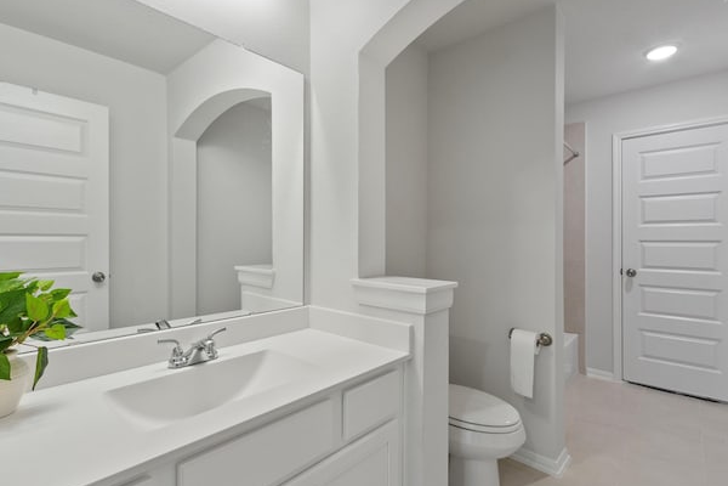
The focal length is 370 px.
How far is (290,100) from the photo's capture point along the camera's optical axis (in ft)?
5.38

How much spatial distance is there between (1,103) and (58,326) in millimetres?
612

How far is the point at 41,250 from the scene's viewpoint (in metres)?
1.05

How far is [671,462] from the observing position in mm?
2026

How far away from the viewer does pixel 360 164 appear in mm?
1508

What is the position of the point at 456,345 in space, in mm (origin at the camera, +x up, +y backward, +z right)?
(-656, -2336, 594)

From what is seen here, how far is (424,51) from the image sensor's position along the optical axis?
2.43 m

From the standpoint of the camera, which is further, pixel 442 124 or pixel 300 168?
pixel 442 124

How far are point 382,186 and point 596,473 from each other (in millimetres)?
1907

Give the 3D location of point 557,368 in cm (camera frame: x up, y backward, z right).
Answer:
(-68, -197, 105)

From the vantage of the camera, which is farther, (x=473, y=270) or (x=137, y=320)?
(x=473, y=270)

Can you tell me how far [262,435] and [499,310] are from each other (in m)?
1.64

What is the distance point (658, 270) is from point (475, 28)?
7.98ft

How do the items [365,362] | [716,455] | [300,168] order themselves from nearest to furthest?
[365,362], [300,168], [716,455]

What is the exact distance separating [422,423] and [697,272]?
2.84m

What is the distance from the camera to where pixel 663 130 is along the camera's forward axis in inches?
116

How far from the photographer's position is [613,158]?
315 cm

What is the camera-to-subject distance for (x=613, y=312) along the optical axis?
3.17 metres

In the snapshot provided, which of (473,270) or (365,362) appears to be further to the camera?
(473,270)

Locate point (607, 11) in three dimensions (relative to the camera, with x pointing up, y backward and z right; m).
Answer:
(1.27, -2.02, 1.34)

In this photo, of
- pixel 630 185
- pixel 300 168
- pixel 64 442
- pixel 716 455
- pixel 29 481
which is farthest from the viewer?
pixel 630 185

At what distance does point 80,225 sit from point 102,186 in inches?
5.3

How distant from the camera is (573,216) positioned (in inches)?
133
